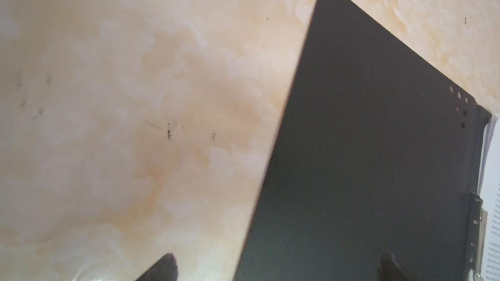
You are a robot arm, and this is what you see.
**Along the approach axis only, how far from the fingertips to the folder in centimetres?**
approximately 9.3 cm

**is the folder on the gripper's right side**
yep

